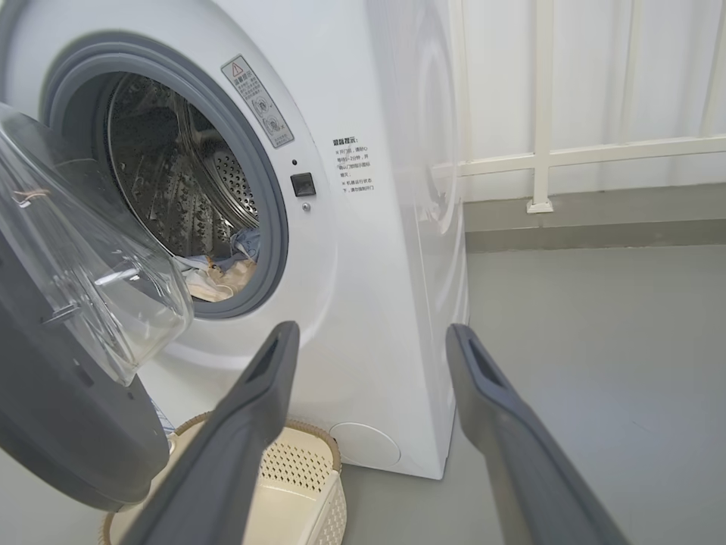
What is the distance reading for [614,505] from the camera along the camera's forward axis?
0.448 metres

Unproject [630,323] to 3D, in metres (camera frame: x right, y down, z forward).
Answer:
(0.527, 0.100, 0.720)

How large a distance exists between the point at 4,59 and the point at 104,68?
0.125m

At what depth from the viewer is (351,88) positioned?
0.913 feet

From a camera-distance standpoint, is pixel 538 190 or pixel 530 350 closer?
pixel 530 350

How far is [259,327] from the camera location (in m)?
0.480

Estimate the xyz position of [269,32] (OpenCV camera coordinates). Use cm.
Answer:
(-7.1, -18.3, 27.5)

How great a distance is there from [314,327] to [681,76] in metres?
1.020

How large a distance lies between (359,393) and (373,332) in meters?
0.104

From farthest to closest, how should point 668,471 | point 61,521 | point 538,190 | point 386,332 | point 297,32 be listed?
point 538,190 → point 61,521 → point 668,471 → point 386,332 → point 297,32

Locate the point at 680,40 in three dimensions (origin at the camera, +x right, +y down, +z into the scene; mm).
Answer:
(706, -515, 782)

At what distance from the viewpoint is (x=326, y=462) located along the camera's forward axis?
47.4 centimetres

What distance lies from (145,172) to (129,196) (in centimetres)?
7.1

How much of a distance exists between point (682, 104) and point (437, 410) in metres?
0.953

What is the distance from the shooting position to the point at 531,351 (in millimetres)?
711

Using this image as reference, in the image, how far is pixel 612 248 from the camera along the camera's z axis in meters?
0.933

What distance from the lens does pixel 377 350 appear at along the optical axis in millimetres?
407

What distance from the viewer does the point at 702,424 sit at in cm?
51.1

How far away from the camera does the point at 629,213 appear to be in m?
0.928

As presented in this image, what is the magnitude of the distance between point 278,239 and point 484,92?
79.0 centimetres

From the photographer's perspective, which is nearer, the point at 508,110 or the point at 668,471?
the point at 668,471

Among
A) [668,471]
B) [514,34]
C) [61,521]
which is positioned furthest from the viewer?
[514,34]

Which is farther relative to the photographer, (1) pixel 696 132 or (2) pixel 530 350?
(1) pixel 696 132
